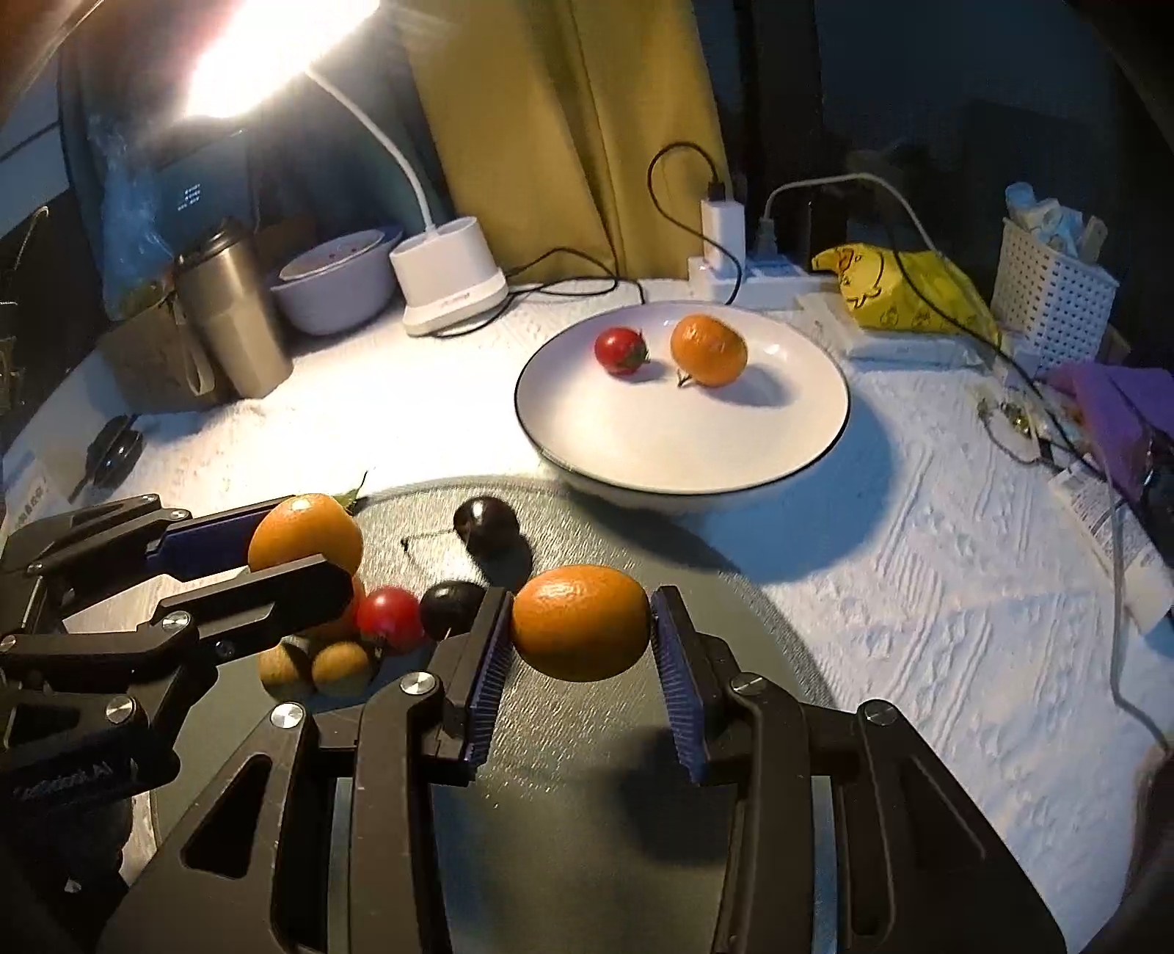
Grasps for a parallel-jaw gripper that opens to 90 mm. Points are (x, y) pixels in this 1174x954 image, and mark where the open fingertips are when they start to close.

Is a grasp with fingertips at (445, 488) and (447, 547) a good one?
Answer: No

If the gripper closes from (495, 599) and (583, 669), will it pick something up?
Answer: No

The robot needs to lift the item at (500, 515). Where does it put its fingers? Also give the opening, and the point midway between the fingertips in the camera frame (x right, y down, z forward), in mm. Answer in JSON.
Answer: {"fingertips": [[457, 565], [531, 519]], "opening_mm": 39, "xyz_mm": [-38, 27, 192]}

